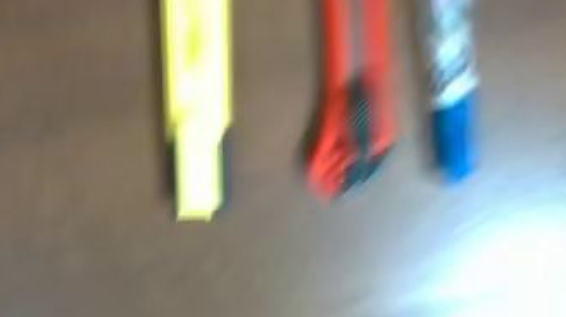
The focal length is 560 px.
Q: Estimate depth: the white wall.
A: not found
Q: Checking: how far is point (x=418, y=87) from my camera right now?
A: 10.5in
Q: From the camera, how far is the yellow highlighter?
A: 9.4in
